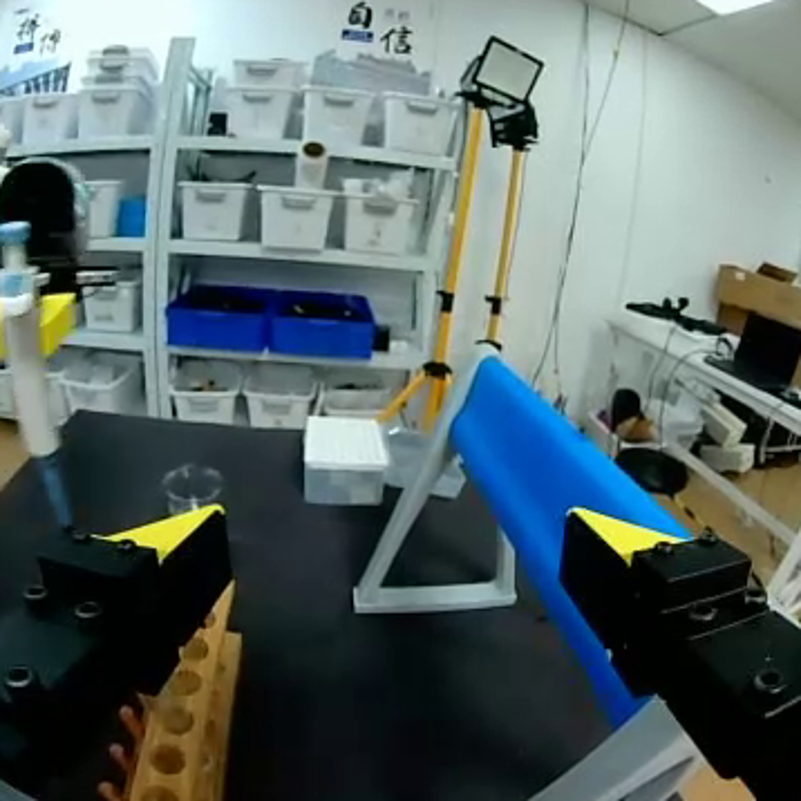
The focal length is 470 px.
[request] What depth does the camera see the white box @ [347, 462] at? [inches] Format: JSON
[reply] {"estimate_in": 22.4}
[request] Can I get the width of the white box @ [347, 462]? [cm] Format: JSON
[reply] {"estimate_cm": 10.2}
